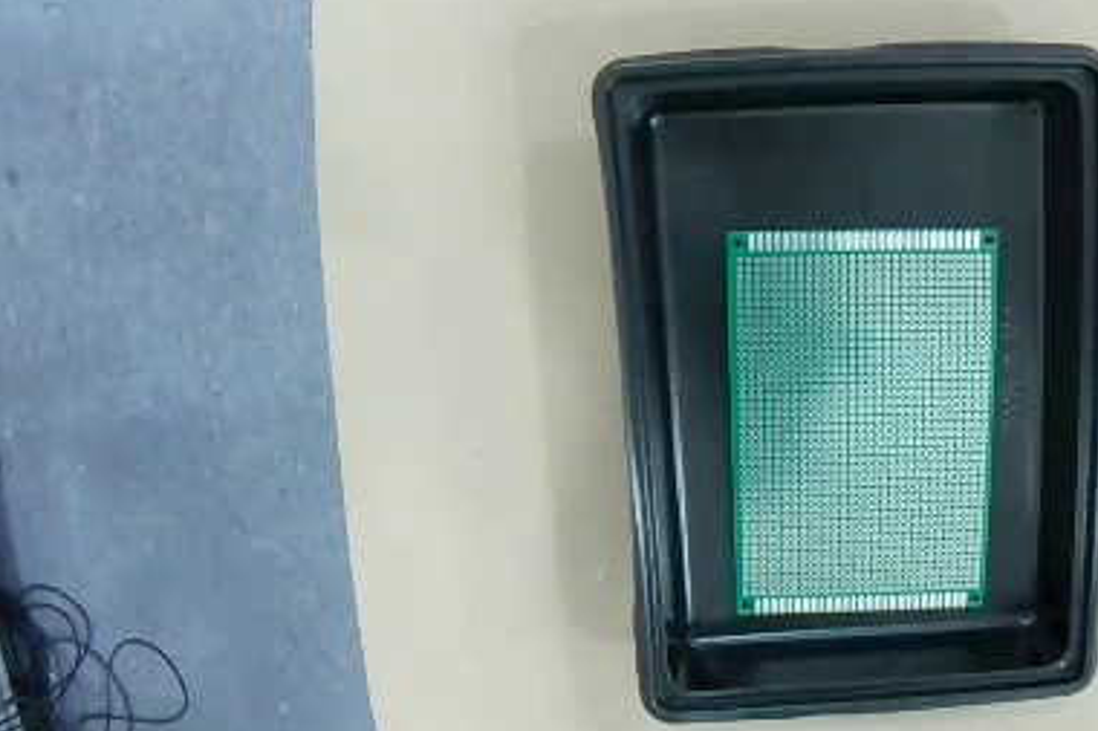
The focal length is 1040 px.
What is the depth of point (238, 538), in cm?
127.5
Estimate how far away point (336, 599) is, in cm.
129.4
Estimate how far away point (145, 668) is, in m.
1.35
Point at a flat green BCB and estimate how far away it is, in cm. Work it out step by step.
Location: (865, 420)
Opposite edges: (862, 228), (869, 610)
Span in the image = sqrt((869 - 862)^2 + (610 - 228)^2) = 382 px
Real span ≈ 11.9 cm
Depth = focal length * real span / span in the image = 1040 * 11.9 / 382 = 32.4 cm
